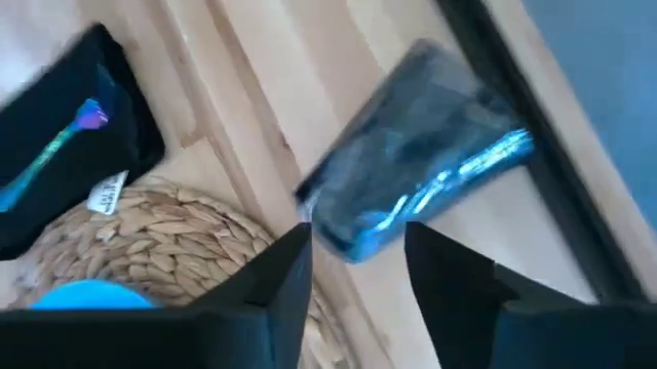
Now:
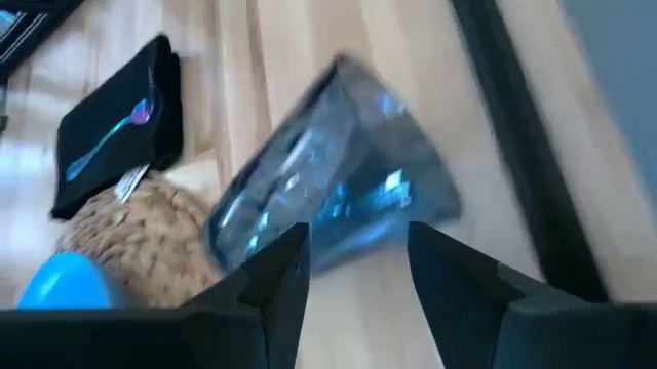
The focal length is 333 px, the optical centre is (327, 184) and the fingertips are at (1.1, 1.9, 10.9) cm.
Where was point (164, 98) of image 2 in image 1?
[131, 96]
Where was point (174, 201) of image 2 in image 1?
[179, 197]
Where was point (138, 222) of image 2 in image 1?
[138, 230]
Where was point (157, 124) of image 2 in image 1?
[136, 124]
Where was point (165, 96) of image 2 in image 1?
[130, 93]
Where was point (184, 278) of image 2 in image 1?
[219, 265]
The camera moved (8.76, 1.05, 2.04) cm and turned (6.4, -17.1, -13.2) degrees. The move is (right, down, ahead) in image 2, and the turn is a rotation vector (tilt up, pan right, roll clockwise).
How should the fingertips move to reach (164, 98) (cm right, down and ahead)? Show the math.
Match in image 1: (131, 96)
Lens distortion: small
Without the rotation = (131, 96) rotated by (-6.4, 17.1, 13.2) degrees = (267, 116)
Disparity in x = 267 - 164 = 103 px
Pixels from centre = 267 - 327 = -60 px
Depth = (focal length * move right - pixels from centre * move ahead) / disparity = (333 * 8.76 - (-60) * 2.04) / 103 = (2917.08 - (-122.4)) / 103 = 3039.48 / 103 = 29.5 cm
Right of the camera = (x - centre x) * depth / focal length = (164 - 327) * 29.5 / 333 = -14.4 cm
Down from the camera = (y - centre y) * depth / focal length = (98 - 184) * 29.5 / 333 = -7.6 cm
Offset = (right, down, depth) - fingertips = (-14.4, -7.6, 29.5) - (1.1, 1.9, 10.9) = (-15.5, -9.5, 18.6) cm
Is that point where the fingertips would close? no
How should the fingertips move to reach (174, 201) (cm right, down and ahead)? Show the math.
Match in image 1: (179, 197)
Lens distortion: small
Without the rotation = (179, 197) rotated by (-6.4, 17.1, 13.2) degrees = (283, 211)
Disparity in x = 283 - 174 = 109 px
Pixels from centre = 283 - 327 = -44 px
Depth = (focal length * move right - pixels from centre * move ahead) / disparity = (333 * 8.76 - (-44) * 2.04) / 109 = (2917.08 - (-89.76)) / 109 = 3006.84 / 109 = 27.6 cm
Right of the camera = (x - centre x) * depth / focal length = (174 - 327) * 27.6 / 333 = -12.7 cm
Down from the camera = (y - centre y) * depth / focal length = (201 - 184) * 27.6 / 333 = 1.4 cm
Offset = (right, down, depth) - fingertips = (-12.7, 1.4, 27.6) - (1.1, 1.9, 10.9) = (-13.8, -0.5, 16.7) cm
Is that point where the fingertips would close? no
